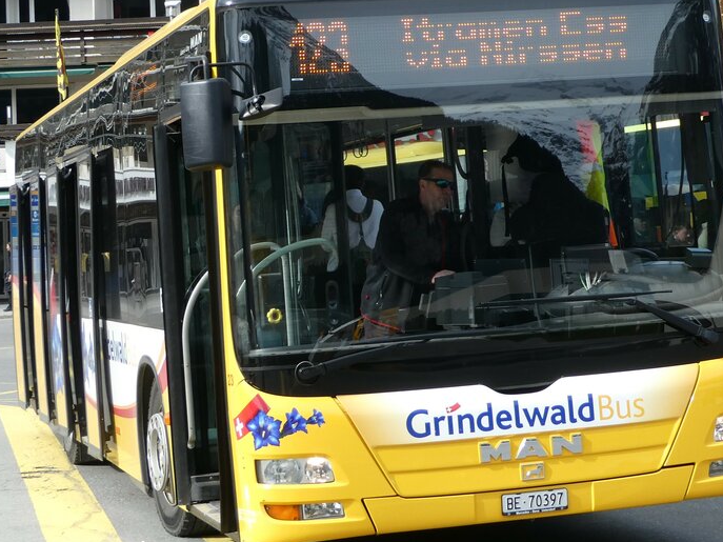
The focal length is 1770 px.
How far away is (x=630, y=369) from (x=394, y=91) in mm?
1689

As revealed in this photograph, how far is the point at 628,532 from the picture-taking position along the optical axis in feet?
31.6

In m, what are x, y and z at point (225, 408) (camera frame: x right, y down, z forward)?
(-0.64, 0.65, 8.42)

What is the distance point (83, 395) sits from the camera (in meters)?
12.9

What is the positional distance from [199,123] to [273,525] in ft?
5.96

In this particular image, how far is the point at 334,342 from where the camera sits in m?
7.94

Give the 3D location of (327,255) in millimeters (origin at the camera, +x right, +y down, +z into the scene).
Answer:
(-151, -71, 7954)

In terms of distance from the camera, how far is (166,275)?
30.3 feet

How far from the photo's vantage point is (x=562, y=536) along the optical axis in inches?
380

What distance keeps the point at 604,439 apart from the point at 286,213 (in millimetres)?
1800

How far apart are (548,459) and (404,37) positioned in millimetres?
2052

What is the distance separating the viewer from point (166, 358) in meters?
9.13

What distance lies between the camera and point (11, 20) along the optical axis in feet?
183

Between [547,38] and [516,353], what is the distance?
4.92 ft

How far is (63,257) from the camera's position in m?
12.9

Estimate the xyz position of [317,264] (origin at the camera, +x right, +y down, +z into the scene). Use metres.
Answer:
(-0.20, -0.03, 7.96)

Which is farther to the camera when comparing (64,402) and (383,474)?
(64,402)

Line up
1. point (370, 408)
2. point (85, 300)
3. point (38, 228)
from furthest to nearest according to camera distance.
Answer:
1. point (38, 228)
2. point (85, 300)
3. point (370, 408)

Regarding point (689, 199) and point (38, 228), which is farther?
point (38, 228)

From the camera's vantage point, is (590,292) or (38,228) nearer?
(590,292)

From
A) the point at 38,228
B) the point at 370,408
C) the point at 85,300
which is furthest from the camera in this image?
the point at 38,228

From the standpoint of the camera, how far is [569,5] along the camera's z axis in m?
8.37

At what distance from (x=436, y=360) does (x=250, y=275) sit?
3.02 ft
